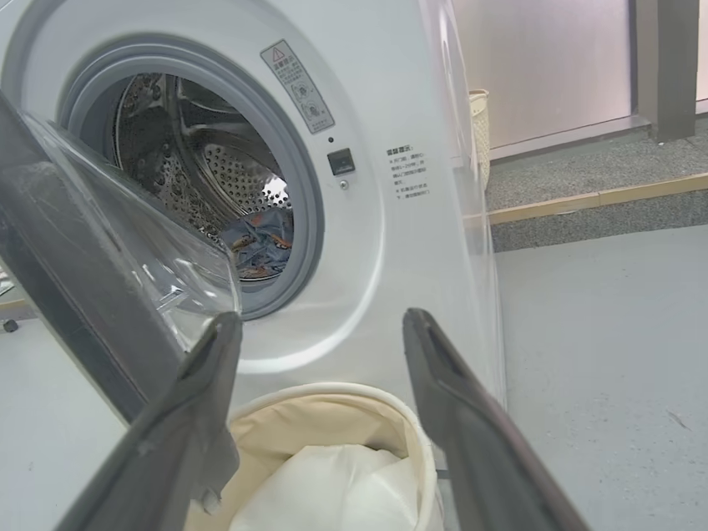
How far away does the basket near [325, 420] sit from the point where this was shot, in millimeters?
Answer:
558
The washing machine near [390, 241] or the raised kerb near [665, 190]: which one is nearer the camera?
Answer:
washing machine
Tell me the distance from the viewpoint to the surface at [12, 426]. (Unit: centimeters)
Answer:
111.7
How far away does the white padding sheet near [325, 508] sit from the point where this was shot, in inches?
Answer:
19.8
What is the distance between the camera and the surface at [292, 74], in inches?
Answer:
14.2
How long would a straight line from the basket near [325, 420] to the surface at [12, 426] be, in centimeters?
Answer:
114.7
